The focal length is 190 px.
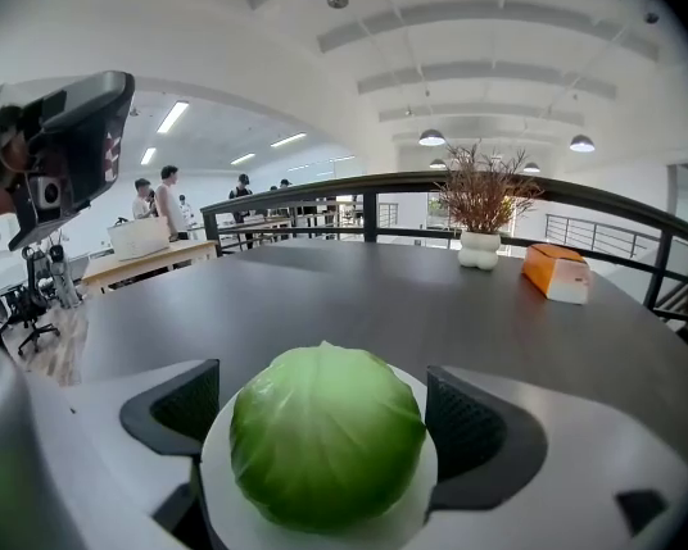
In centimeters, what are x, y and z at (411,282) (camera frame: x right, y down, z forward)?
(12.8, 1.4, 36.2)

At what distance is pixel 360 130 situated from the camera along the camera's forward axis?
3.830 metres

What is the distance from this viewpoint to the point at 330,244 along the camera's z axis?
0.747m

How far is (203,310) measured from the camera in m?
0.261

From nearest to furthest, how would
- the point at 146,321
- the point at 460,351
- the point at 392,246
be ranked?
1. the point at 460,351
2. the point at 146,321
3. the point at 392,246

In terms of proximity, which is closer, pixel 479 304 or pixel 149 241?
pixel 479 304

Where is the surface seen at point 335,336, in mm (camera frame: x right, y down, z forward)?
(-9, 70, 214)

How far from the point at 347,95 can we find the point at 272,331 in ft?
15.454

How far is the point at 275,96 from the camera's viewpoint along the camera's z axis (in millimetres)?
1826

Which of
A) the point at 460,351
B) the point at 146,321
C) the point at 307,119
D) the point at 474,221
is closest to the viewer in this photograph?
the point at 460,351

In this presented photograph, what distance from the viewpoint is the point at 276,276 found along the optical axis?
41.3 cm

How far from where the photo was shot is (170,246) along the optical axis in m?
1.028

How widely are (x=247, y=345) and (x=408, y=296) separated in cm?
24.3

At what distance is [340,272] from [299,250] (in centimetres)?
29.1

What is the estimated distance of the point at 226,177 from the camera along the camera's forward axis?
5.761m

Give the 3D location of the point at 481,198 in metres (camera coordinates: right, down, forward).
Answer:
(0.302, -0.165, 0.365)

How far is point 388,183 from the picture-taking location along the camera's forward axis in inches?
29.54

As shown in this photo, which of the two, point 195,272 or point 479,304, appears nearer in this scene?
point 479,304

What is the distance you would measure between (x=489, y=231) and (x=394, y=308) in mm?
332

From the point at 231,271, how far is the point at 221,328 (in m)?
0.287

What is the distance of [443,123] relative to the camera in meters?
4.566

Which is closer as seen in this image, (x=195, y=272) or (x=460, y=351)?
(x=460, y=351)

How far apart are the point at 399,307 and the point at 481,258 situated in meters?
0.289
